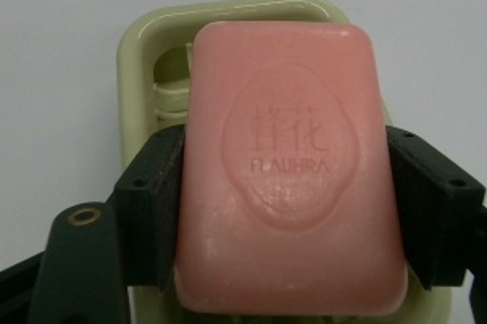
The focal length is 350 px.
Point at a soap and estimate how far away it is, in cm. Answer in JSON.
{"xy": [289, 245], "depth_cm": 6.9}
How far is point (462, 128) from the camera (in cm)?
15.0
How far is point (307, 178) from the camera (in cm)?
7.3
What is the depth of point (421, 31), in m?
0.17
